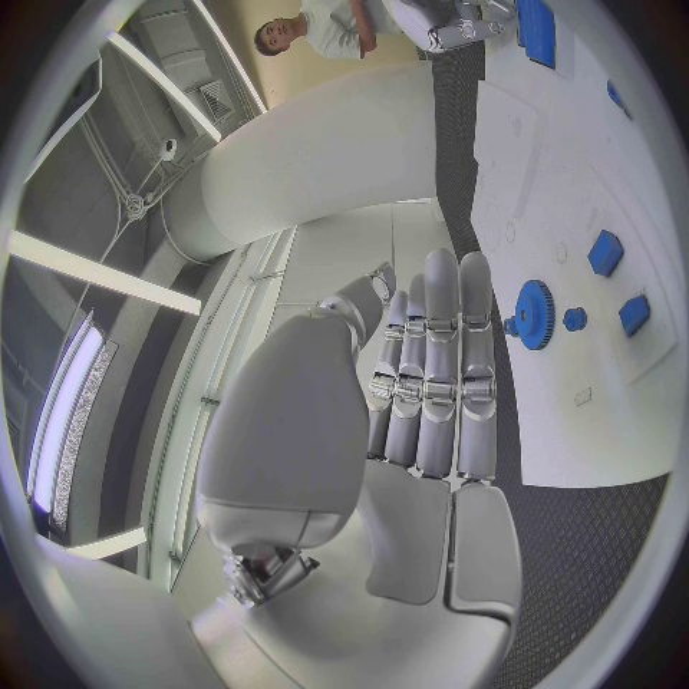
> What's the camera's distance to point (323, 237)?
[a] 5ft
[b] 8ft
a
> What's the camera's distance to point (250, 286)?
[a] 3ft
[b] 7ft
b
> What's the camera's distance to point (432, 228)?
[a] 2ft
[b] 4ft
b
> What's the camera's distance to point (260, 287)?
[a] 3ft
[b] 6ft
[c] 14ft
b
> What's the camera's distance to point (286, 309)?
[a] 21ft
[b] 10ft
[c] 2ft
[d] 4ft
d
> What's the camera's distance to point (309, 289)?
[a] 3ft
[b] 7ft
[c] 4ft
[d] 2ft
c
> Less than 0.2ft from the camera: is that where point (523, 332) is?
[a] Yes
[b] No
b
